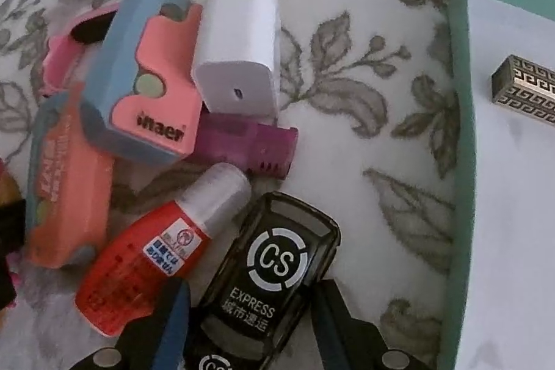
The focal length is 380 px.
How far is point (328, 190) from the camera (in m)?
0.14
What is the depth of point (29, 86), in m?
0.17
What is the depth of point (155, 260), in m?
0.12
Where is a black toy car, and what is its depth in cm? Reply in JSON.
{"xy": [255, 300], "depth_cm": 10.5}
